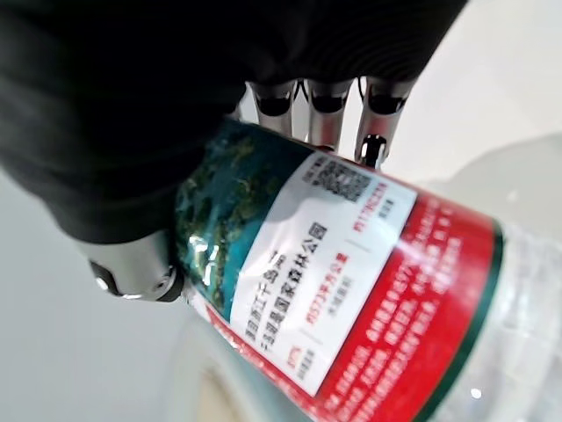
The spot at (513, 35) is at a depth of 8 in.
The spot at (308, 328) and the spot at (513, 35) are 11 in apart.
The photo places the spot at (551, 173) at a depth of 7 in.
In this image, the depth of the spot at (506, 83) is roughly 8 in.
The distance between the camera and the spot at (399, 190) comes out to 3 in.
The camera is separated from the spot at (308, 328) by 3 in.
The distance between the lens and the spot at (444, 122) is 10 in.
